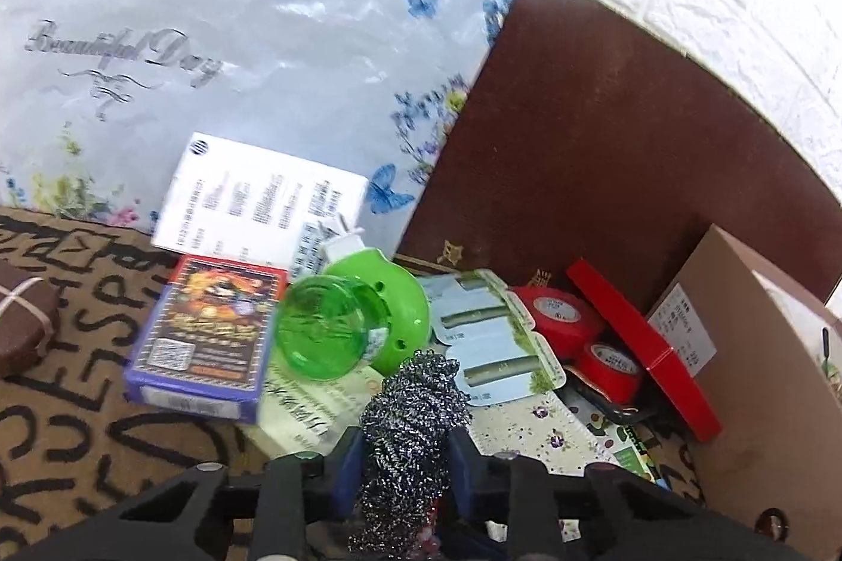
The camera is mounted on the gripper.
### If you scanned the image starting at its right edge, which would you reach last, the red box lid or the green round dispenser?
The green round dispenser.

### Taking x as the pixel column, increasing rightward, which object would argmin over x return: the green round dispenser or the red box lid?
The green round dispenser.

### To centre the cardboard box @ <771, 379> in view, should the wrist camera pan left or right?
Right.

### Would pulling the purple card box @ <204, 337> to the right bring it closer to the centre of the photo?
Yes.

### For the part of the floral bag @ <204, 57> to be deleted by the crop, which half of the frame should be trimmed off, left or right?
Left.

